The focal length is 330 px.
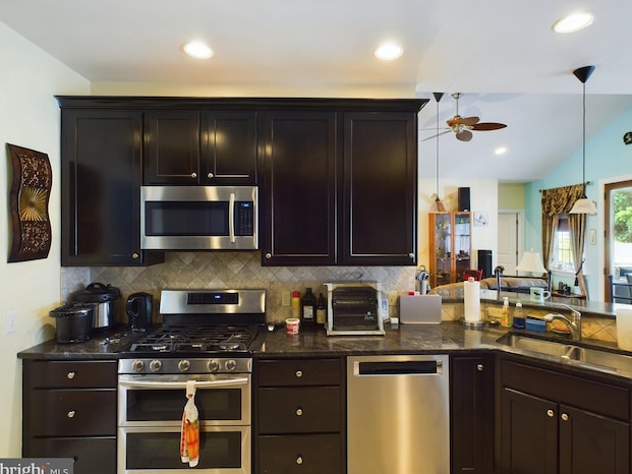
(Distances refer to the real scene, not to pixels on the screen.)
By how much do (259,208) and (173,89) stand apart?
118 centimetres

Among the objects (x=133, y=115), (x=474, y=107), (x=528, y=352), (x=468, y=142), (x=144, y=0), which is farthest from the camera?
(x=468, y=142)

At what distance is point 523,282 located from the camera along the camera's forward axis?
5325mm

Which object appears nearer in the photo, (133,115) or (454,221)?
(133,115)

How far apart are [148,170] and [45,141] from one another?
621 millimetres

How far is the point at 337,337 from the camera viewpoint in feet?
7.27

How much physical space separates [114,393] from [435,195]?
7.15m

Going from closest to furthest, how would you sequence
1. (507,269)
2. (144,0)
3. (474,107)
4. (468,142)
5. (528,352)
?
(144,0), (528,352), (474,107), (468,142), (507,269)

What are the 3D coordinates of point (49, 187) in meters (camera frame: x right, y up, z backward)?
(-1.72, 0.32, -2.12)

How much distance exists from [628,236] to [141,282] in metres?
6.77

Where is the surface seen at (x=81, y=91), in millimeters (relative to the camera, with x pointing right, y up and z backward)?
(-1702, 1062, -2401)

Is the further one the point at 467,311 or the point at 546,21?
the point at 467,311

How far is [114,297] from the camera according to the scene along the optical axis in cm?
234

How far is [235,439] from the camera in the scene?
6.21ft

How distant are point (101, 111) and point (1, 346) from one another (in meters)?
1.55

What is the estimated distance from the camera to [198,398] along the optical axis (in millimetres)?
1897

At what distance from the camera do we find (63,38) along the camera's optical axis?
1.95m

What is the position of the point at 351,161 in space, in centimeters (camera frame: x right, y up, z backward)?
(25, 53, -229)

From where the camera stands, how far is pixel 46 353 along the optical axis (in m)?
1.89

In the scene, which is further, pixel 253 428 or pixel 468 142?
pixel 468 142

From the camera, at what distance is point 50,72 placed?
2162mm

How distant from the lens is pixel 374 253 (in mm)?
2299

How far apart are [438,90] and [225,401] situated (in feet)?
8.84
